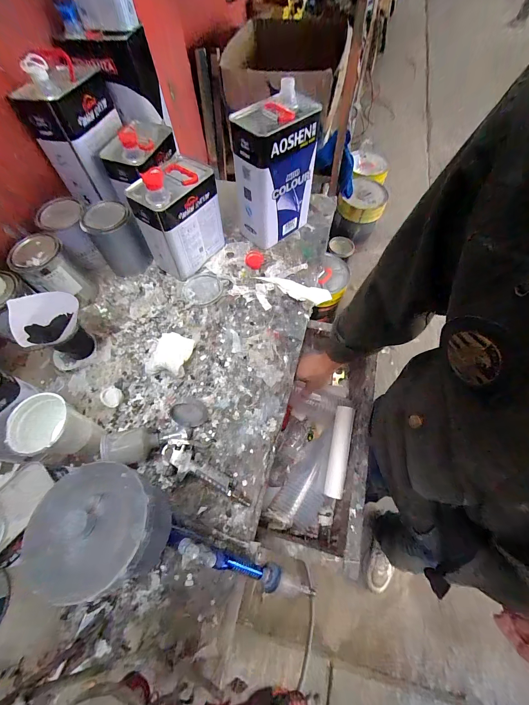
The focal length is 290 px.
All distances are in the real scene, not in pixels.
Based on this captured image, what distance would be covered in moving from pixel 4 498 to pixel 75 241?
0.546 metres

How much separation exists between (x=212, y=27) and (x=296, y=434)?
51.59 inches

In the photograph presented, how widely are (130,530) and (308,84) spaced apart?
1.116 metres

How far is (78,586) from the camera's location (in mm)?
219

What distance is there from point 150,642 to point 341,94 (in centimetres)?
140.9

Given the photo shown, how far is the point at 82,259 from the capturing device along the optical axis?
0.675 metres

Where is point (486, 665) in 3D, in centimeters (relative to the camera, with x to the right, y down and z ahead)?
(77.7, 109.7, 100.2)

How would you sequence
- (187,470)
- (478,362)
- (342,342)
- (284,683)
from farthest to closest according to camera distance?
1. (284,683)
2. (342,342)
3. (187,470)
4. (478,362)

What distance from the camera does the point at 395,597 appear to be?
3.703 feet

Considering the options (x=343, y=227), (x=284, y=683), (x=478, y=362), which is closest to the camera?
(x=478, y=362)

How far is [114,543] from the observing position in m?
0.233

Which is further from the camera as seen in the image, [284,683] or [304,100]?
[284,683]

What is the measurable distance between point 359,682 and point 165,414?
1183 millimetres

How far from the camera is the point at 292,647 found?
98.7 cm

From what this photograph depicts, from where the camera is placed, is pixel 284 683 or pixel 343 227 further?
pixel 343 227

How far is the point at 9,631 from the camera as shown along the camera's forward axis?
395 mm

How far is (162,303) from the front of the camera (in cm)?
65.9

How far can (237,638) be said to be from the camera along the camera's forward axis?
0.964 metres

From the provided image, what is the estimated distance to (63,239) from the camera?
636 mm

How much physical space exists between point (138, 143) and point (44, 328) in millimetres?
447

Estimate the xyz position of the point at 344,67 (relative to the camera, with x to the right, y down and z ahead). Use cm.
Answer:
(23.9, -84.9, 85.1)

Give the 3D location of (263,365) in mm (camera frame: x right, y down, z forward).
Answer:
(-1, 26, 575)
